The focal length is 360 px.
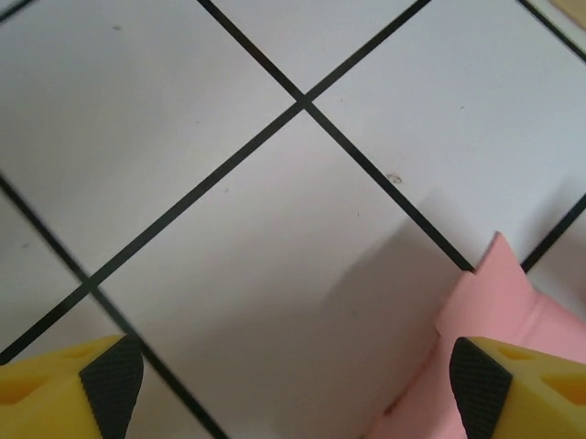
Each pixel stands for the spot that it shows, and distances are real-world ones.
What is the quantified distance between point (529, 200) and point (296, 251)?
0.296 feet

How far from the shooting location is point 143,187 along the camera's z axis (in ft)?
0.417

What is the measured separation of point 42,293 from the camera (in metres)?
0.119

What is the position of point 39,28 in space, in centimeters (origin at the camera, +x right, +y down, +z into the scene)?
(-9.4, -7.2, 13.4)

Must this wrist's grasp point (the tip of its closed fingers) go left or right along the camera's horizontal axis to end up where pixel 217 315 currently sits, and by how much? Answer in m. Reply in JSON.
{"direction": "left", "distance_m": 0.026}

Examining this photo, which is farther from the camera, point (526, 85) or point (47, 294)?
point (526, 85)

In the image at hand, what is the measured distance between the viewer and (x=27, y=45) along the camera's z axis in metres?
0.133

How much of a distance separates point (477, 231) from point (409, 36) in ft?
0.267

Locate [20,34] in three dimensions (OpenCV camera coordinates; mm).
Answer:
(-101, -70, 133)

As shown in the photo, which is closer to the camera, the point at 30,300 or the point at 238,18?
the point at 30,300

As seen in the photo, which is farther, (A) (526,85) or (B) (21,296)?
(A) (526,85)

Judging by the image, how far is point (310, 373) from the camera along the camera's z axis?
4.74 inches

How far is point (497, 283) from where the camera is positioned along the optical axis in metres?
0.128

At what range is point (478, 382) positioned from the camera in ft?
0.266

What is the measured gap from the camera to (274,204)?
12.9 cm

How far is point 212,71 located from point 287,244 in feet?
0.232

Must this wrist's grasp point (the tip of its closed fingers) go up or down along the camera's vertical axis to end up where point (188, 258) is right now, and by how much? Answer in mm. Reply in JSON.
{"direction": "up", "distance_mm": 22}

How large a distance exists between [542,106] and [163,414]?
179mm

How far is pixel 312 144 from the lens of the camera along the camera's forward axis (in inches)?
5.25

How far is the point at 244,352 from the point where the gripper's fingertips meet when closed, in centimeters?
3.3

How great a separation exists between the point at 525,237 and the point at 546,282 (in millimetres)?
18

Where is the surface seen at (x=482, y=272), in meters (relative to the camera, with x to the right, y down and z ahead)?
(0.068, 0.018, 0.129)

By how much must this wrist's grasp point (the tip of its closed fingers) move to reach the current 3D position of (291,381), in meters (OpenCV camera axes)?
(-0.001, 0.019, 0.026)

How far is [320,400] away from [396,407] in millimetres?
26

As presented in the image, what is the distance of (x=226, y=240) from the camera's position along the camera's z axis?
0.126 m
